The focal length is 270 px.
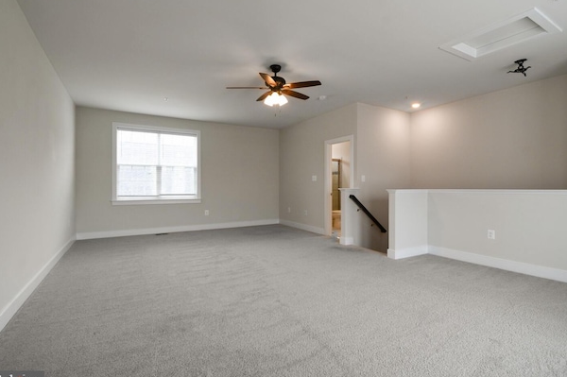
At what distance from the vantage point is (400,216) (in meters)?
4.03

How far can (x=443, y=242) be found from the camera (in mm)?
4135

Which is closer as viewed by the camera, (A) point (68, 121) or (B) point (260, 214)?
(A) point (68, 121)

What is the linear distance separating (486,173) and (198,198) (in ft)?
19.4

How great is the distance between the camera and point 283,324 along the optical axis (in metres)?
2.08

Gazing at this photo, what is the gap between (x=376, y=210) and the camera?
5424 mm

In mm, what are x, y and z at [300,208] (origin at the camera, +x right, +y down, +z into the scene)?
(416, 505, 6784)

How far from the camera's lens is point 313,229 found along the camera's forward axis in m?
6.28

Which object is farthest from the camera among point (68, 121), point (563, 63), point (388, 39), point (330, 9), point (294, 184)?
point (294, 184)

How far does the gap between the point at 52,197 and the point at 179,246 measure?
1963mm

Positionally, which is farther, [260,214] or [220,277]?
[260,214]

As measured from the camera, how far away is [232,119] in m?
6.42

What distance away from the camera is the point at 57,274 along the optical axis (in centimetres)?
325

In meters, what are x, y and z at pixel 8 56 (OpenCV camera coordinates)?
(-2.25, -1.08, 2.19)

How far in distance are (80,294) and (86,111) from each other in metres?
4.31

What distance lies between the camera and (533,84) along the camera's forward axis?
13.5 ft

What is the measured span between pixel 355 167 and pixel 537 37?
2879 mm

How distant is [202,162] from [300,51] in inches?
165

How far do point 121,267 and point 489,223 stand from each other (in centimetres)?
500

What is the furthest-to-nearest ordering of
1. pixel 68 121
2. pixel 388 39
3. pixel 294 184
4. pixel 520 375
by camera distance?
1. pixel 294 184
2. pixel 68 121
3. pixel 388 39
4. pixel 520 375

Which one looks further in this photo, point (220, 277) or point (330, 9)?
point (220, 277)

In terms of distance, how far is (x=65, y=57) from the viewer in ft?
10.9

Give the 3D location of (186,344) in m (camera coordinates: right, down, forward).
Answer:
(-0.66, 1.06, 1.81)
